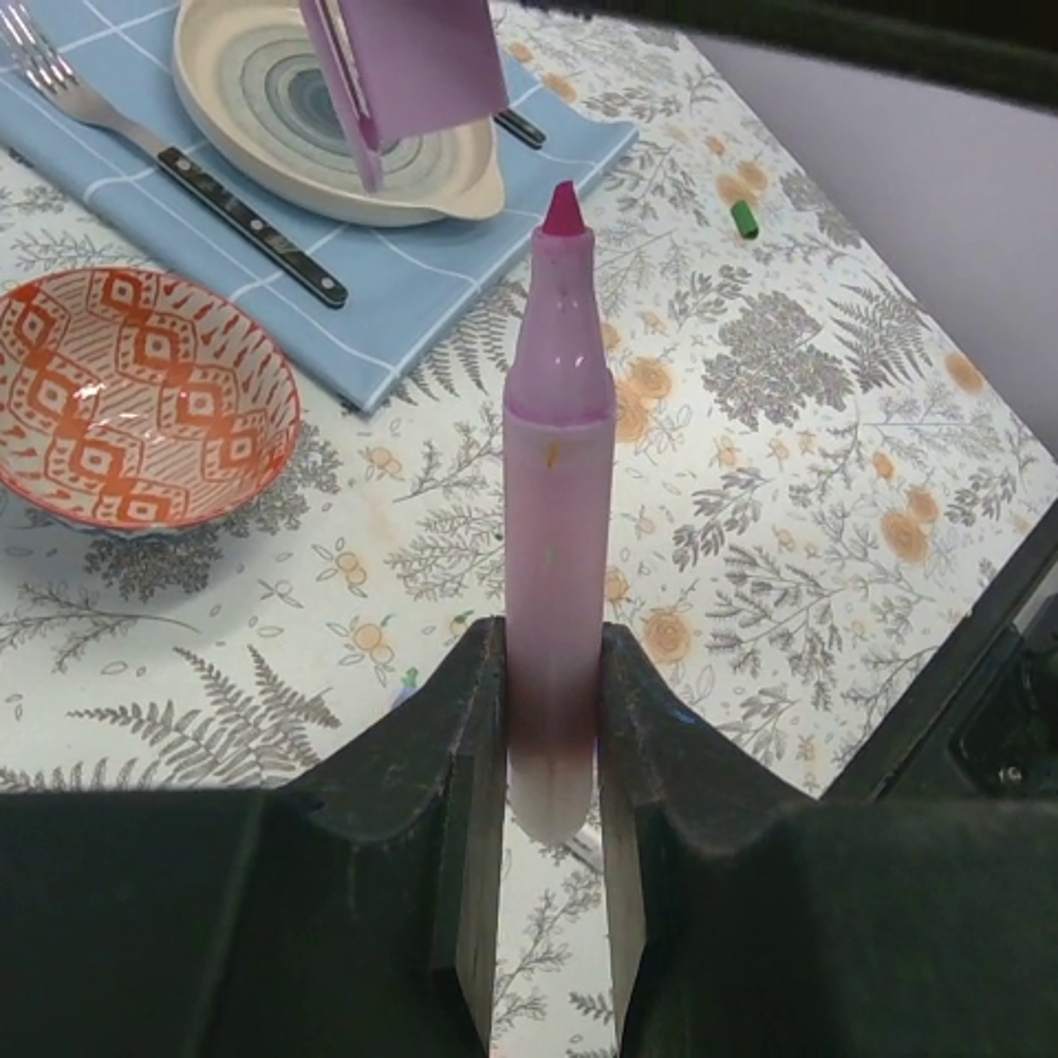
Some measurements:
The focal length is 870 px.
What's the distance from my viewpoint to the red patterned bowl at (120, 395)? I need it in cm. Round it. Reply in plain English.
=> Depth: 36 centimeters.
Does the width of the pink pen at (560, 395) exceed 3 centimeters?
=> no
